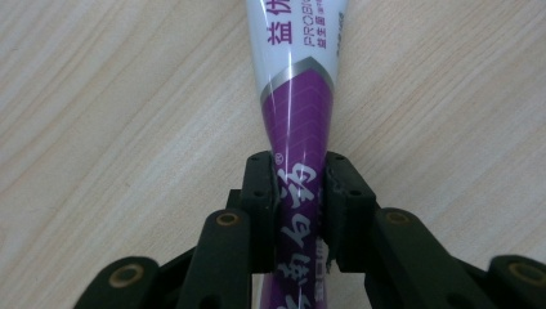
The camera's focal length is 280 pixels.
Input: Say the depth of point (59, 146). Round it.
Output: 13 cm
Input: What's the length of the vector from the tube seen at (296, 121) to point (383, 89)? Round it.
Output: 5 cm
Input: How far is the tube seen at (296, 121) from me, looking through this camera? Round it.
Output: 8 cm
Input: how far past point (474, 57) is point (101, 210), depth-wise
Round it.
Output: 2 cm
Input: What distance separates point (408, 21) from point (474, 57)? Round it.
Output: 3 cm
